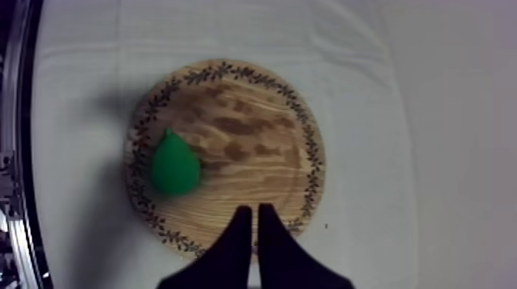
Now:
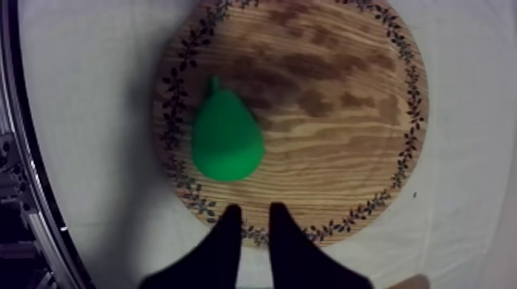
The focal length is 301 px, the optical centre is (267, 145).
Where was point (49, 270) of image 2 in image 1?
[18, 279]
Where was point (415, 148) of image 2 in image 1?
[317, 185]
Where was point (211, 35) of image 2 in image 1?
[167, 100]
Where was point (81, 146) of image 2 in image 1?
[68, 169]
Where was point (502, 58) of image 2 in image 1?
[390, 116]
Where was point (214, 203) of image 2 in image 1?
[164, 220]
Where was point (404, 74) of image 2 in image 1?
[302, 130]
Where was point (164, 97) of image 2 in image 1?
[134, 138]
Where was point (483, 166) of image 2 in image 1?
[387, 204]
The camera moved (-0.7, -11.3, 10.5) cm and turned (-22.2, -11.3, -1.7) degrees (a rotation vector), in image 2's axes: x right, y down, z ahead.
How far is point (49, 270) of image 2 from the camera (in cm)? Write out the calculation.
Same point in image 1: (18, 279)
Lens distortion: too large to triangulate
Depth ≈ 28.2 cm
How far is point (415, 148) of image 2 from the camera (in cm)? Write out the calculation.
Same point in image 1: (317, 185)
Lens distortion: too large to triangulate
Depth ≈ 32.8 cm
